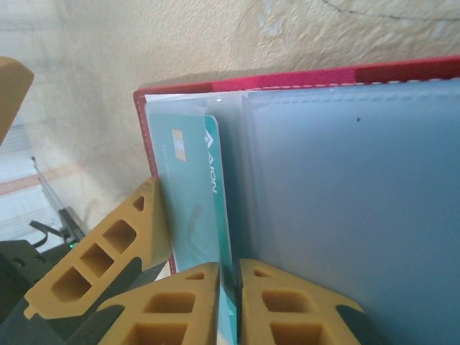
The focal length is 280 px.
Is the arm lined up on the teal credit card, give or take 3 cm? (yes/no) No.
